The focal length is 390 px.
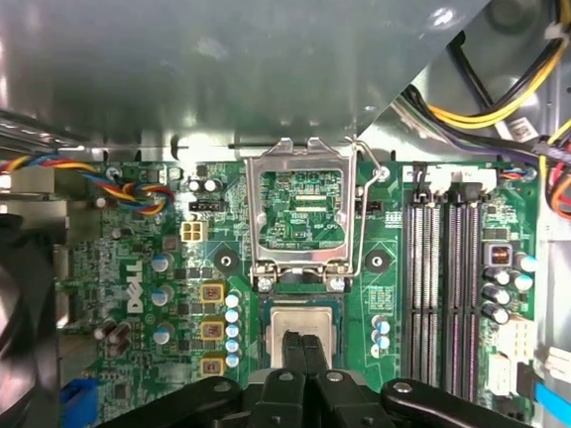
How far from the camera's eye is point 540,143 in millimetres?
161

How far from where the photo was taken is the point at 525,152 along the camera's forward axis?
183 mm

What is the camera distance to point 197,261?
0.196 meters

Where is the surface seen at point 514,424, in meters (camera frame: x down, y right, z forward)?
(0.048, 0.053, 0.088)

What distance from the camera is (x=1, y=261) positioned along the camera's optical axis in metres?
0.127

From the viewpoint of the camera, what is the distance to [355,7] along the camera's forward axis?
0.205 ft

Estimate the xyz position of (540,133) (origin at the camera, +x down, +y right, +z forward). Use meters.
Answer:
(-0.042, 0.133, 0.203)

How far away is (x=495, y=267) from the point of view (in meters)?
0.188

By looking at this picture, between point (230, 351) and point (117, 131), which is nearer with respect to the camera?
point (117, 131)

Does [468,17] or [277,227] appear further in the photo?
[277,227]

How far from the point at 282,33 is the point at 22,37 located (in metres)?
0.048

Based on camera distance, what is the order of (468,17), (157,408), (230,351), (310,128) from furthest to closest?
(230,351) > (310,128) > (157,408) > (468,17)

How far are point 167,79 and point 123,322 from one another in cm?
14.3

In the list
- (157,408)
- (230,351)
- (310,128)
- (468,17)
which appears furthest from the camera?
(230,351)

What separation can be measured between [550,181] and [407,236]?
0.065m

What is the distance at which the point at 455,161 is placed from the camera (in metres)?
0.194

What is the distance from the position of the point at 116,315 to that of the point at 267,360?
0.080 metres

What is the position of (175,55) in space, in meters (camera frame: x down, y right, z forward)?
(-0.033, -0.023, 0.083)

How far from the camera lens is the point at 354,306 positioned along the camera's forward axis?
195mm

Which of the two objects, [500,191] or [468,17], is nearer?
[468,17]

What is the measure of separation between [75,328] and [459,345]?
19.1 cm

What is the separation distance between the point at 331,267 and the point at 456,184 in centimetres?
7.3

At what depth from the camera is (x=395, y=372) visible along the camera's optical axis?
0.196 meters
